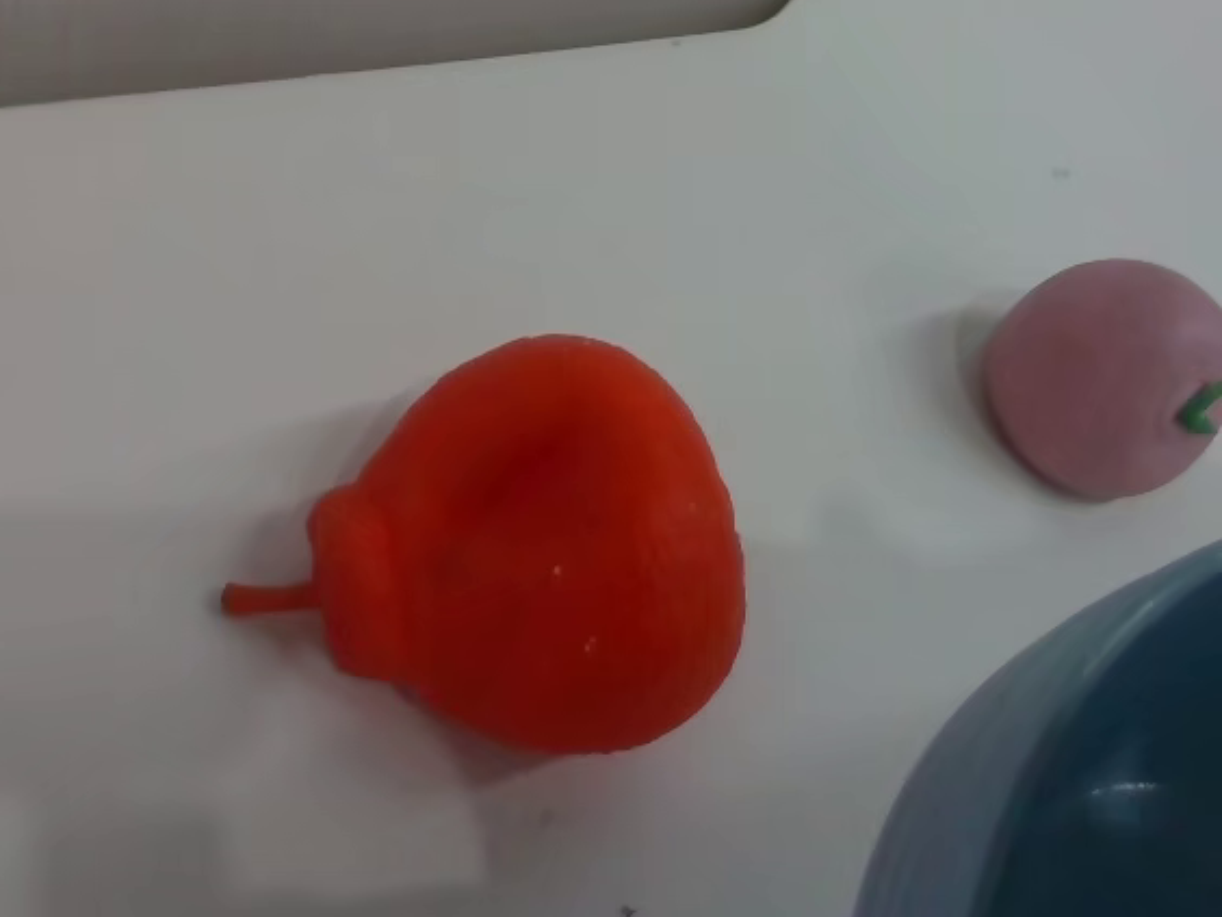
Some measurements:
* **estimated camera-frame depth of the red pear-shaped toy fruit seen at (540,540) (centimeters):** 24
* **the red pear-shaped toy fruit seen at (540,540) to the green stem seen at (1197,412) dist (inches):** 8
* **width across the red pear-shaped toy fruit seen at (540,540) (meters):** 0.08
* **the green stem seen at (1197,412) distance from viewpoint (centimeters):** 35
